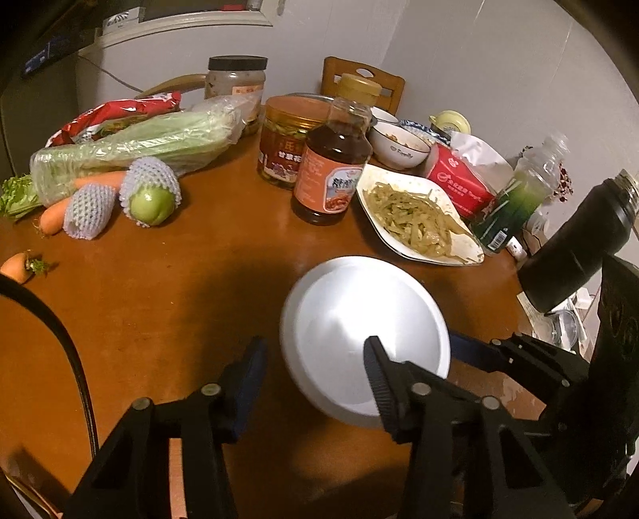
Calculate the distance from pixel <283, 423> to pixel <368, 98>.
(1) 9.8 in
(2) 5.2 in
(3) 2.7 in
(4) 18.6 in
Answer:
1
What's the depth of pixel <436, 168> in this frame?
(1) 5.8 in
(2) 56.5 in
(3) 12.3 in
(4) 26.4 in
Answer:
3
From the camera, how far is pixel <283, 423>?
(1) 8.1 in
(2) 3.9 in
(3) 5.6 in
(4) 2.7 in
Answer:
3
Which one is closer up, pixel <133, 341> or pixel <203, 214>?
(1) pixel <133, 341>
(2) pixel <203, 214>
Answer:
1
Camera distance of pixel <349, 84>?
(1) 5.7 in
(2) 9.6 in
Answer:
1
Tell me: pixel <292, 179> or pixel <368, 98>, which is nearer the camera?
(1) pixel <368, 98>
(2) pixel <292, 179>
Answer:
1
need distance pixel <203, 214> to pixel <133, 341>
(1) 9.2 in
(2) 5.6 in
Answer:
2
